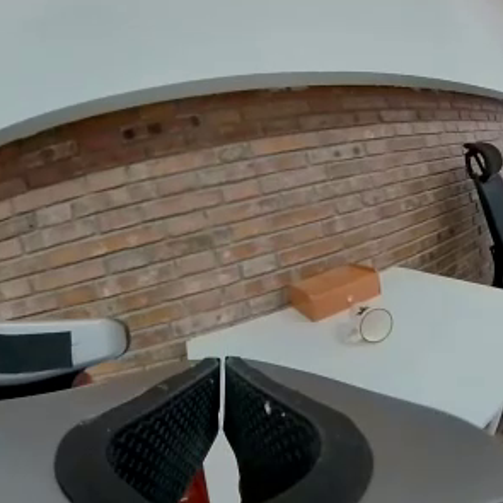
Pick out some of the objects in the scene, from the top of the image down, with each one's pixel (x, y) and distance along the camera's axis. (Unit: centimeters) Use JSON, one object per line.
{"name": "orange cardboard box", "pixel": [317, 297], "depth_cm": 66.0}
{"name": "tape roll", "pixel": [375, 324], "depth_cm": 49.4}

